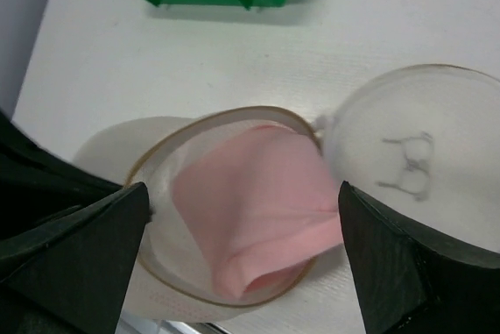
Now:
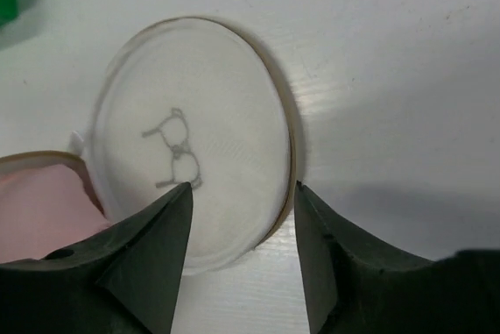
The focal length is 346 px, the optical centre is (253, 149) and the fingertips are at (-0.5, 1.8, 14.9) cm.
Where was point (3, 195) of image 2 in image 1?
[267, 141]
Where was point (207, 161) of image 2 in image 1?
[440, 184]
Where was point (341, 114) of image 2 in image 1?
out of view
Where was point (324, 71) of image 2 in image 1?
out of view
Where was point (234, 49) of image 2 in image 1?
out of view
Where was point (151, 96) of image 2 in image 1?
[403, 114]
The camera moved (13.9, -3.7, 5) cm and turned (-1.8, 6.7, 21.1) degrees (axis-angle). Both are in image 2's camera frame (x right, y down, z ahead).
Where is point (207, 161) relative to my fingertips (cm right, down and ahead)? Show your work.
In image 1: (440, 184)
Lens distortion: small
Corrected for the turn = (440, 184) rotated by (1.8, -6.7, -21.1) degrees = (390, 113)
Disparity in x = 390 - 207 = 183 px
Pixels from centre = 390 - 253 = 137 px
Depth = (focal length * move right - pixels from centre * move ahead) / disparity = (346 * 13.9 - 137 * 5) / 183 = (4809.4 - 685) / 183 = 4124.4 / 183 = 22.5 cm
Right of the camera = (x - centre x) * depth / focal length = (207 - 253) * 22.5 / 346 = -3.0 cm
Down from the camera = (y - centre y) * depth / focal length = (161 - 149) * 22.5 / 346 = 0.8 cm
From the fingertips = (right, down, depth) - fingertips = (-3.0, 0.8, 22.5) - (-0.5, 1.8, 14.9) = (-2.5, -1.0, 7.6) cm
Between the fingers? no
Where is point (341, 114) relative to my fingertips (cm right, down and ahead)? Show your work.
In image 1: out of view, so can't triangulate
Depth ≈ 18.6 cm
Right of the camera = (x - centre x) * depth / focal length = (341 - 253) * 18.6 / 346 = 4.7 cm
Down from the camera = (y - centre y) * depth / focal length = (114 - 149) * 18.6 / 346 = -1.9 cm
From the fingertips = (right, down, depth) - fingertips = (4.7, -1.9, 18.6) - (-0.5, 1.8, 14.9) = (5.2, -3.7, 3.7) cm
Between the fingers? no
